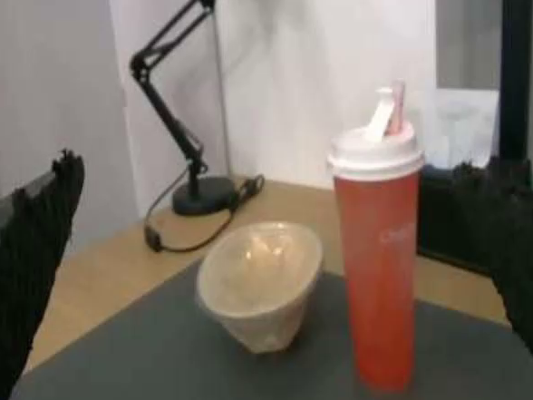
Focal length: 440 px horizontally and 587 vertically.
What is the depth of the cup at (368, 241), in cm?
38.8
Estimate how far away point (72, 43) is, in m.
1.256
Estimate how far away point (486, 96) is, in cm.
62.7
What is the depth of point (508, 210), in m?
0.101
